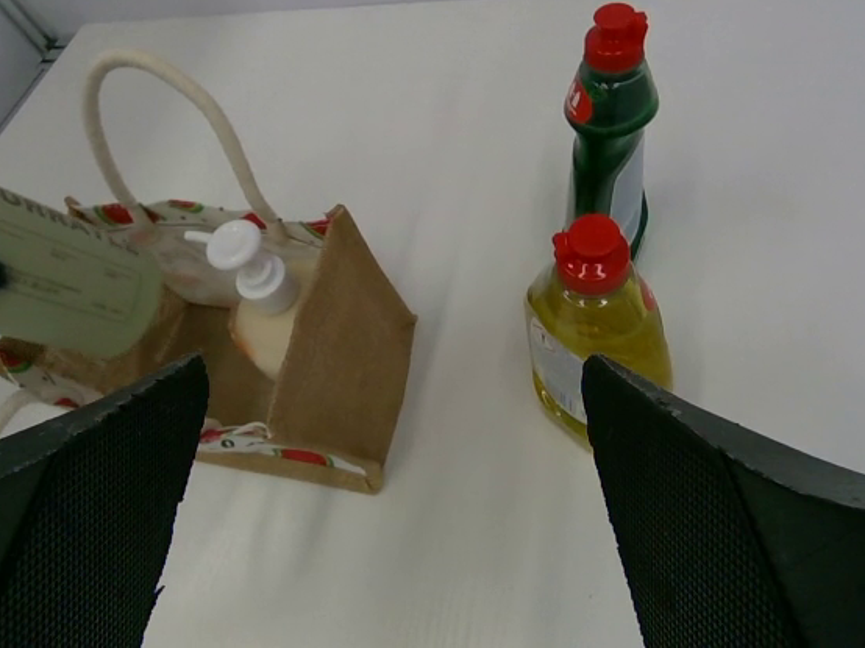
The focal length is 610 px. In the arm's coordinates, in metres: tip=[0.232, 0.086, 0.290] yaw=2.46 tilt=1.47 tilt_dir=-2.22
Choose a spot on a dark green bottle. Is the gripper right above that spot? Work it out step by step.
Dark green bottle: at (611, 105)
Going straight down, the gripper lands at: (511, 559)
Gap right in the image ≈ 0.089 m
Gap up in the image ≈ 0.191 m
Image right, in the arm's axes = (cos(yaw), sin(yaw)) = (cos(2.46), sin(2.46)) = (-0.777, 0.630)
Image up, in the arm's axes = (-sin(yaw), cos(yaw)) = (-0.630, -0.777)
Move = gap right × image right + gap up × image up = 0.089 × (-0.777, 0.630) + 0.191 × (-0.630, -0.777) = (-0.189, -0.092) m
New position = tip + move = (0.232, 0.086) + (-0.189, -0.092) = (0.043, -0.006) m
Distance to move = √((-0.189)² + (-0.092)²) = 0.210 m
Lined up (within 0.02 m)? 0.210 ≥ 0.02, so no
